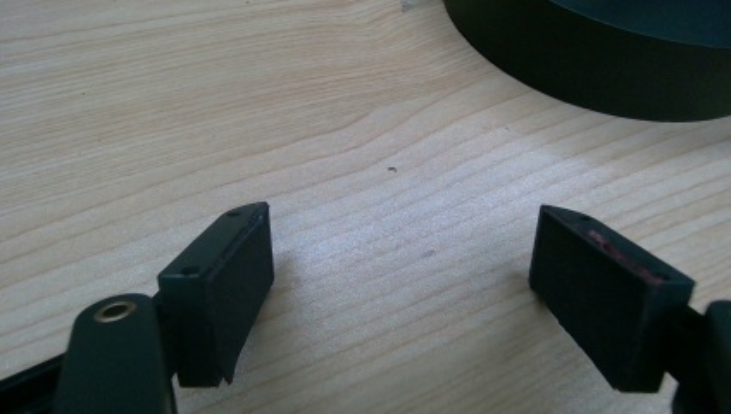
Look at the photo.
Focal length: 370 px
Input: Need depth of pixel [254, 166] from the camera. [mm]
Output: 124
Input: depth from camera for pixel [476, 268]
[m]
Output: 0.109
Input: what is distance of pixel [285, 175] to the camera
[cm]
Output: 12.2
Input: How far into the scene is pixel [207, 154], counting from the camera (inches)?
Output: 5.0
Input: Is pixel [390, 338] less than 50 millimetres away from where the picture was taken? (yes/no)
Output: no
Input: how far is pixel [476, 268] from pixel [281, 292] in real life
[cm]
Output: 5.6
